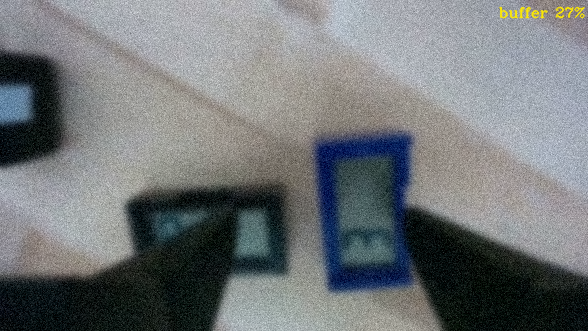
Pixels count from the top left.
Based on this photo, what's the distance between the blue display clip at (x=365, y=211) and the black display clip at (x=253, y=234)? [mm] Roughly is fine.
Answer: 46
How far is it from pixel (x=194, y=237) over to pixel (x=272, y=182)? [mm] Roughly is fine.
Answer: 55
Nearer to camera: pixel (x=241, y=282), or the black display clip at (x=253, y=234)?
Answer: black display clip at (x=253, y=234)
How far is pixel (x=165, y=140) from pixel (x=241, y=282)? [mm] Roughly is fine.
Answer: 74
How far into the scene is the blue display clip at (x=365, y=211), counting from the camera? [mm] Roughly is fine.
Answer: 121
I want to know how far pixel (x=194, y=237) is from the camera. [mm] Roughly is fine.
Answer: 77
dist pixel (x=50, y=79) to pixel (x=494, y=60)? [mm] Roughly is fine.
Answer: 175
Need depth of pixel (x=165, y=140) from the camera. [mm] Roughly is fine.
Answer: 125
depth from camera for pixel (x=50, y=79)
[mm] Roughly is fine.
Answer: 119
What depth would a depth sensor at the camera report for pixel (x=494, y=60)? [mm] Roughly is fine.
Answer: 113
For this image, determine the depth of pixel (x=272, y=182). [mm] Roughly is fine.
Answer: 128
